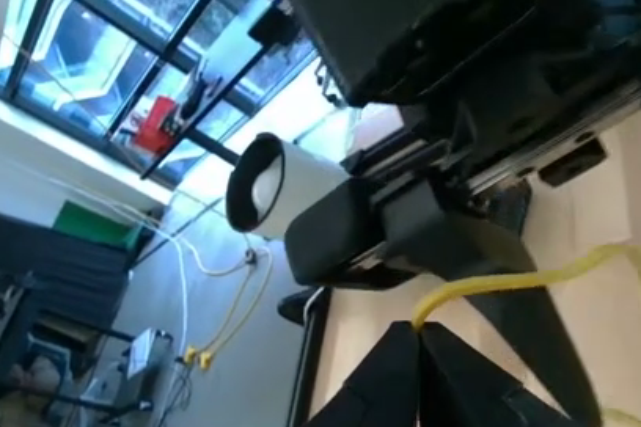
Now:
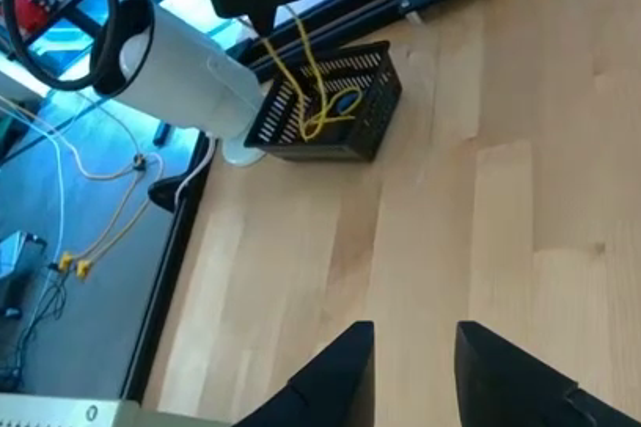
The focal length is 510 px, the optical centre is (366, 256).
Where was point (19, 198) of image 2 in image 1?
[149, 297]
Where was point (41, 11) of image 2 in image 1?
[167, 136]
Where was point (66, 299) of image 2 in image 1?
[192, 390]
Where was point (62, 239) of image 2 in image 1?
[185, 333]
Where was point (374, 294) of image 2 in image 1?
hidden
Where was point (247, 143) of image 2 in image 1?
hidden
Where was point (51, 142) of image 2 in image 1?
[173, 243]
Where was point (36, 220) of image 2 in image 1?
[163, 316]
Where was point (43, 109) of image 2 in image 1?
[166, 215]
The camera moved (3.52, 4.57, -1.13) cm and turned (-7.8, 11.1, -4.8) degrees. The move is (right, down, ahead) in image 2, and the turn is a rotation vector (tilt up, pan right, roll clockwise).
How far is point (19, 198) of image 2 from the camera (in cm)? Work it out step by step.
Match in image 1: (149, 297)
Lens distortion: small
Without the rotation = (149, 297) rotated by (7.8, -11.1, 4.8) degrees = (20, 203)
Parallax in y = 203 - 198 = 5 px, too small to triangulate
Depth ≈ 393.2 cm
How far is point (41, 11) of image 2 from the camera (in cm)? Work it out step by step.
Match in image 1: (167, 136)
Lens distortion: small
Without the rotation = (167, 136) rotated by (7.8, -11.1, 4.8) degrees = (45, 19)
Parallax in y = 19 - 11 = 8 px, too small to triangulate
Depth ≈ 214.5 cm
